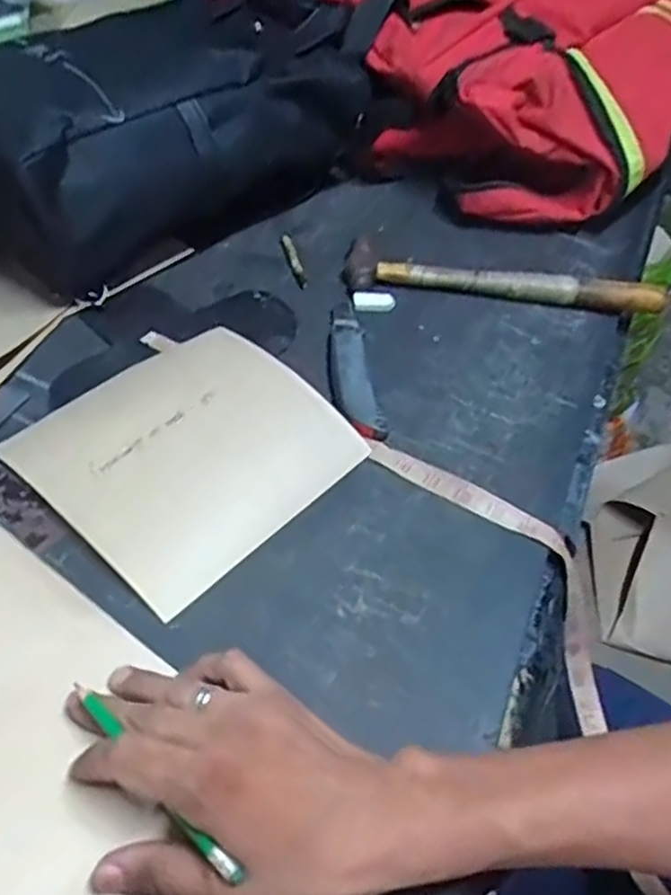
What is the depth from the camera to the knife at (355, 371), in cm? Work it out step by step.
Edge pixels: (337, 305), (372, 439)
Actual size parallel to the image plane ≈ 11.6 cm
Size in the image = √((372 - 337)² + (439 - 305)²) = 138 px
Focal length ≈ 720 px
Depth = focal length · actual size / size in the image = 720 · 11.6 / 138 = 60.5 cm
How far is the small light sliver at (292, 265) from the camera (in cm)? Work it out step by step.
Edge pixels: (283, 234), (304, 288)
Actual size parallel to the image plane ≈ 5.7 cm
Size in the image = √((304 - 283)² + (288 - 234)²) = 58 px
Depth = focal length · actual size / size in the image = 720 · 5.7 / 58 = 70.8 cm
